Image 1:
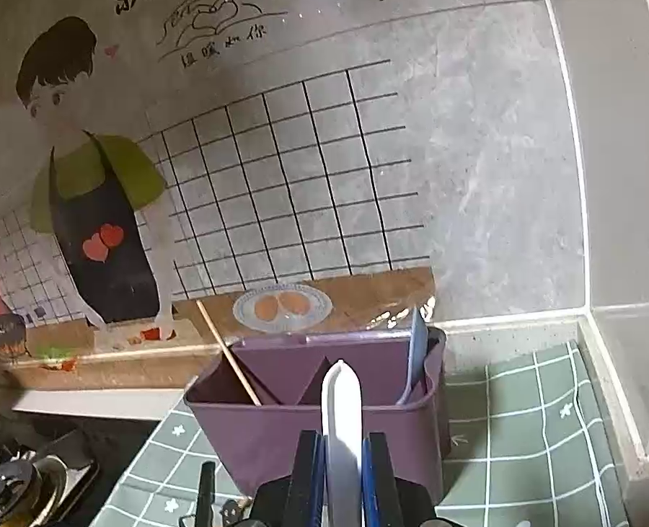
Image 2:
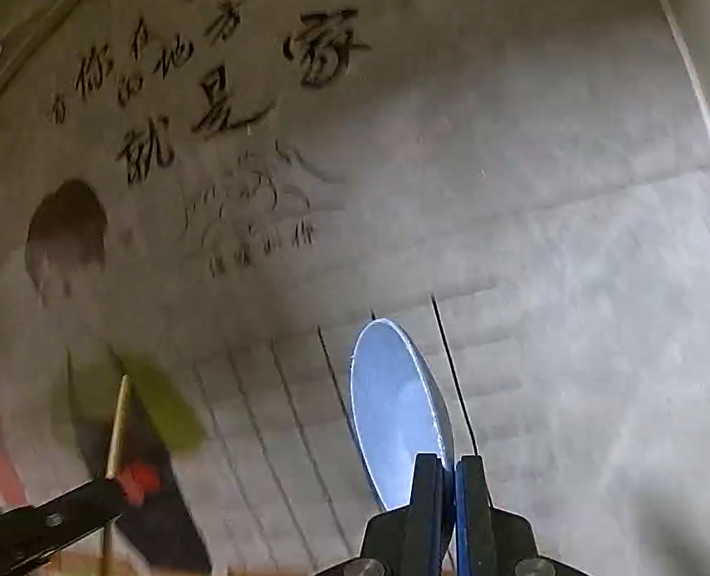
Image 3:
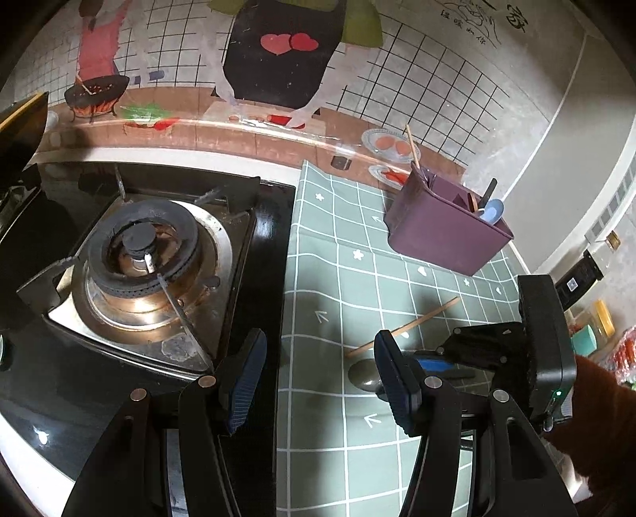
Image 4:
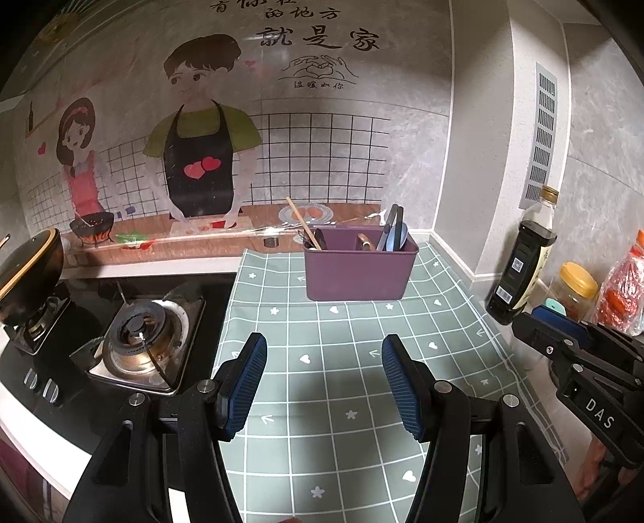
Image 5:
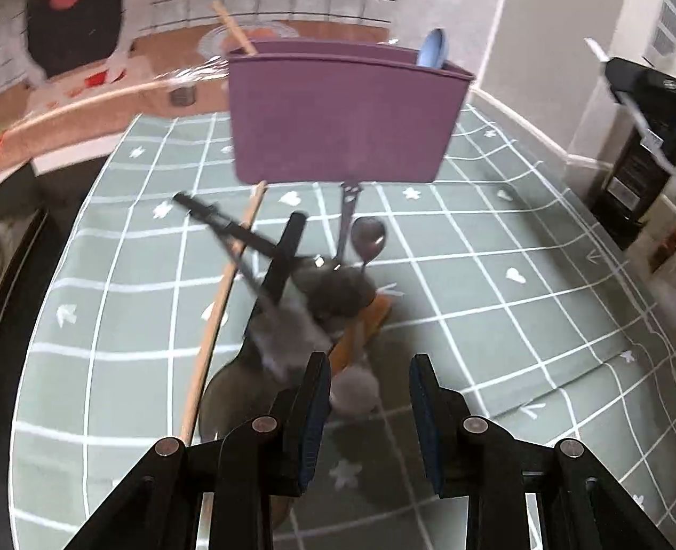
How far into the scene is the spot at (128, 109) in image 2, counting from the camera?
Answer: 38.5 centimeters
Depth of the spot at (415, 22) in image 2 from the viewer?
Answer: 28.0 centimeters
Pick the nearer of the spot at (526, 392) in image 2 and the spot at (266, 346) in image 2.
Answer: the spot at (526, 392) in image 2
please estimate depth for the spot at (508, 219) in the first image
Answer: 36.6 centimeters
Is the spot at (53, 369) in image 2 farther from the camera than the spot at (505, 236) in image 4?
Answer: yes
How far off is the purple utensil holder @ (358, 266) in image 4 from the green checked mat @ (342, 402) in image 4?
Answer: 20.8 centimeters
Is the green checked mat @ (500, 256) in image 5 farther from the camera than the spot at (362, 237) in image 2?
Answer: no
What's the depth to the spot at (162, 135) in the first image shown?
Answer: 43.4 centimeters
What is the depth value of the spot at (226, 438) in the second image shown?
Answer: 38.7 centimeters
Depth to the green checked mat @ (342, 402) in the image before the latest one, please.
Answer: 27.2 centimeters
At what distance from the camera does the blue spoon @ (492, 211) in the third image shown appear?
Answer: 32.1 centimeters
